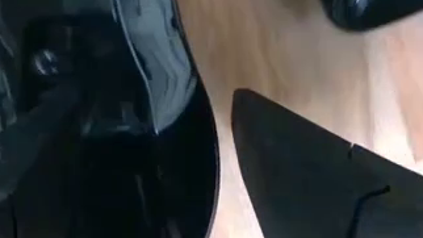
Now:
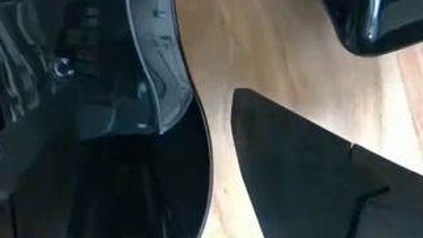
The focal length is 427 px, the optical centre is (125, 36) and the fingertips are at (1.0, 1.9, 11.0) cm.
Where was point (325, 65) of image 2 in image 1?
[308, 52]
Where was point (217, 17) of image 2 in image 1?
[195, 5]
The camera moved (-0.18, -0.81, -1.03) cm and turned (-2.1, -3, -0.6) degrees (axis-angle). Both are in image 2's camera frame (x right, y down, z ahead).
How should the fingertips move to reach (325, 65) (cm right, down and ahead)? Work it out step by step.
Match in image 1: (308, 52)
Lens distortion: small
Without the rotation = (308, 52) rotated by (2.1, 3, 0.6) degrees = (335, 39)
Disparity in y = 39 - 65 = -26 px
Pixels from centre = 39 - 36 = 3 px
Depth = (focal length * move down - pixels from centre * move ahead) / disparity = (427 * (-0.81) - 3 * (-1.03)) / (-26) = (-345.87 - (-3.09)) / (-26) = -342.78 / (-26) = 13.2 cm
Right of the camera = (x - centre x) * depth / focal length = (325 - 125) * 13.2 / 427 = 6.2 cm
Down from the camera = (y - centre y) * depth / focal length = (65 - 36) * 13.2 / 427 = 0.9 cm
From the fingertips = (right, down, depth) - fingertips = (6.2, 0.9, 13.2) - (1.0, 1.9, 11.0) = (5.2, -1.0, 2.2) cm
Would the fingertips close on that exact spot? no
